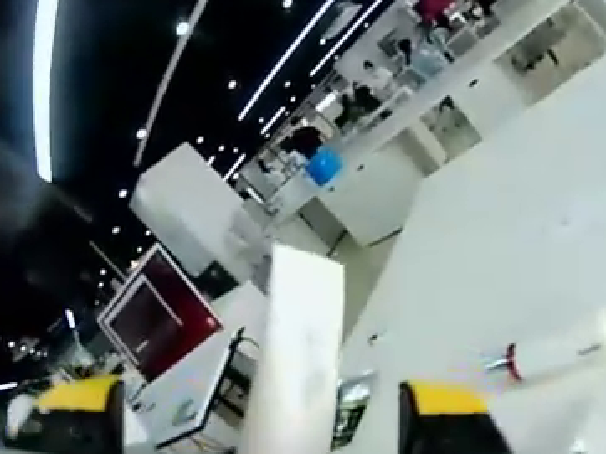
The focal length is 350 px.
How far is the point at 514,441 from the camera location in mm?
263

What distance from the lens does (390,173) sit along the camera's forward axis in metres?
2.823

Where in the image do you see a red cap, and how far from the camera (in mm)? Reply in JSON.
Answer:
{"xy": [513, 364], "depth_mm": 318}

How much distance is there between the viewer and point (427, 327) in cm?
55.4

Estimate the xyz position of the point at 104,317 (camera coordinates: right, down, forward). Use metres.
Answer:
(-0.514, 0.241, 0.795)

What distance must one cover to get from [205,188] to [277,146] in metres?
1.219

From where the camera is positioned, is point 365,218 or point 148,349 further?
point 365,218

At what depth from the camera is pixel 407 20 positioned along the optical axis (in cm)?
472.4

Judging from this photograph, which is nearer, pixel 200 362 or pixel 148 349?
pixel 200 362

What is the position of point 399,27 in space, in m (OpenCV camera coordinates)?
(1.623, -3.134, 4.814)

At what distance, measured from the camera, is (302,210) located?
4192mm

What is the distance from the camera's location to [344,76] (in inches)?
216.93

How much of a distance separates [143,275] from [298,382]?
71.5cm

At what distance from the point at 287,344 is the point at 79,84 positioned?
3247 millimetres

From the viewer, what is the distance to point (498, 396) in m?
0.331

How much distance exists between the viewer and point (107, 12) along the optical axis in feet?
6.599

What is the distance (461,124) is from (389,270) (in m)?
3.807

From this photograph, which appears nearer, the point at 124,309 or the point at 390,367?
the point at 390,367
